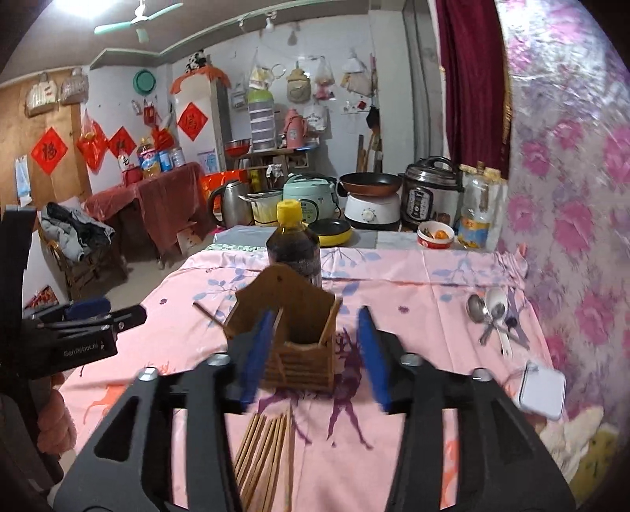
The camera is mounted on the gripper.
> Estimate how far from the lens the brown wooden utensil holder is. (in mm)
301 mm.
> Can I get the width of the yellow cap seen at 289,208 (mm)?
32 mm.
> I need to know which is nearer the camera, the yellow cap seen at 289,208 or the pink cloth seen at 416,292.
The yellow cap.
